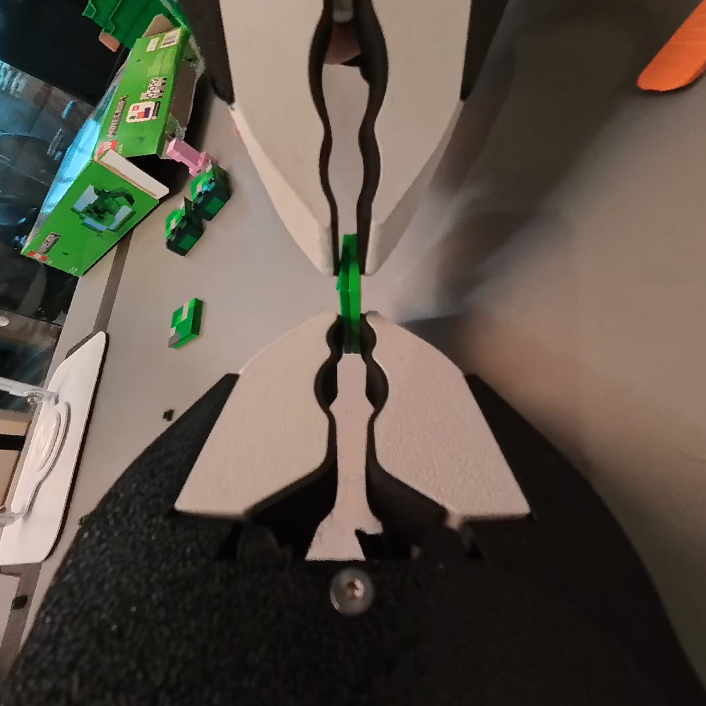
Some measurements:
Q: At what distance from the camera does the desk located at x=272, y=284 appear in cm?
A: 23.2 cm.
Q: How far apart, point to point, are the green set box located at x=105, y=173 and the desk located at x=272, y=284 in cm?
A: 30.5 cm.
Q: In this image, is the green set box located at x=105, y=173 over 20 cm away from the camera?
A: Yep.
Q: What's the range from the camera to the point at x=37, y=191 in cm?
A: 281.0 cm.
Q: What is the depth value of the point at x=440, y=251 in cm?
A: 15.8 cm.
